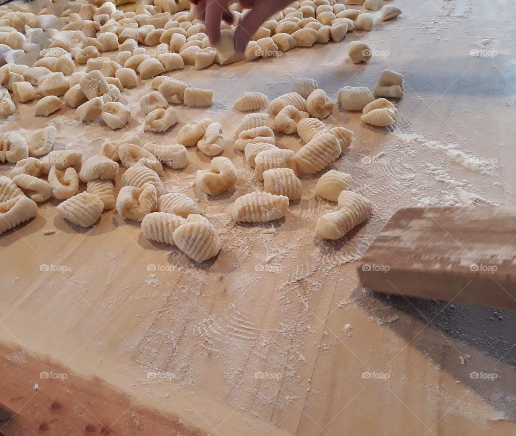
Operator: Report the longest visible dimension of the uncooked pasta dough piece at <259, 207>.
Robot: 0.031 meters
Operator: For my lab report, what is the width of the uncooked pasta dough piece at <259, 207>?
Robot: 0.017 meters
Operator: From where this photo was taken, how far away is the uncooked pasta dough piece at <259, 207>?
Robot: 0.364 meters
